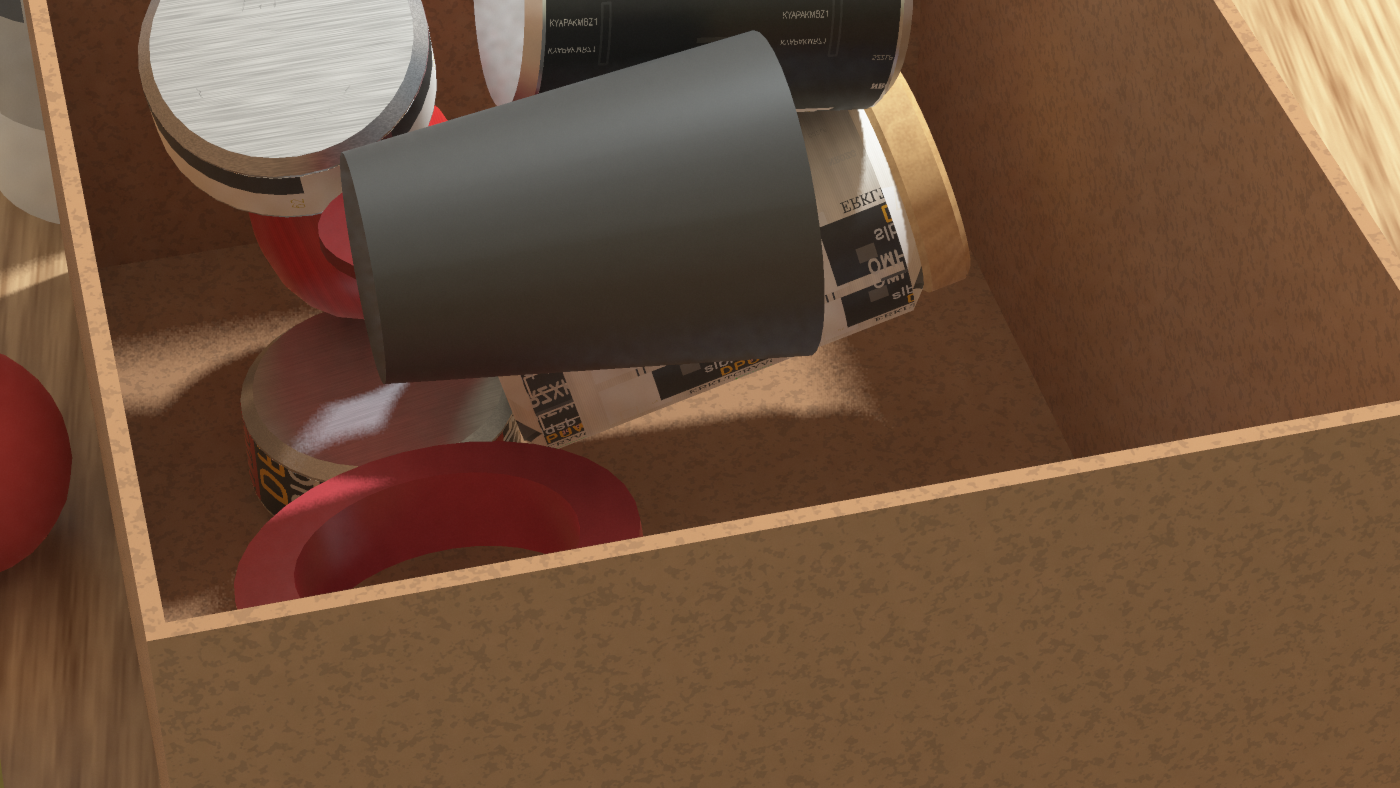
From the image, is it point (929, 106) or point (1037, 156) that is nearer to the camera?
point (1037, 156)

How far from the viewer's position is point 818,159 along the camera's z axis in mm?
972

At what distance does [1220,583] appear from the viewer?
77.2cm

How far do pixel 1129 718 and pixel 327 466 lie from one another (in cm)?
30.6

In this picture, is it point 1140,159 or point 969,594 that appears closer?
point 969,594

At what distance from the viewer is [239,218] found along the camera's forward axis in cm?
113.3

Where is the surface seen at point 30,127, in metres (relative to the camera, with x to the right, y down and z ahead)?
(-0.224, -0.089, 1.129)

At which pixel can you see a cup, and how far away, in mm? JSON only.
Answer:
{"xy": [594, 226], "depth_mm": 838}

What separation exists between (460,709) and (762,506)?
31.8 cm

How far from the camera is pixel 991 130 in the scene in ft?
3.571

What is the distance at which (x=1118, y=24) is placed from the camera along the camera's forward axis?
37.27 inches

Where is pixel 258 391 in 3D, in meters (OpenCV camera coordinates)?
(-0.135, -0.001, 1.032)

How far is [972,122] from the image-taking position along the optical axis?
3.637 ft

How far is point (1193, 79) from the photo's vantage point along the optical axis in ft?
2.934

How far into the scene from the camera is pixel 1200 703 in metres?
0.798

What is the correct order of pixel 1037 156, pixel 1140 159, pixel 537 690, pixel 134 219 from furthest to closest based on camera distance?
pixel 134 219, pixel 1037 156, pixel 1140 159, pixel 537 690

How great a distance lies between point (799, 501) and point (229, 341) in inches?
7.87

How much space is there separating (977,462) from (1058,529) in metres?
0.312
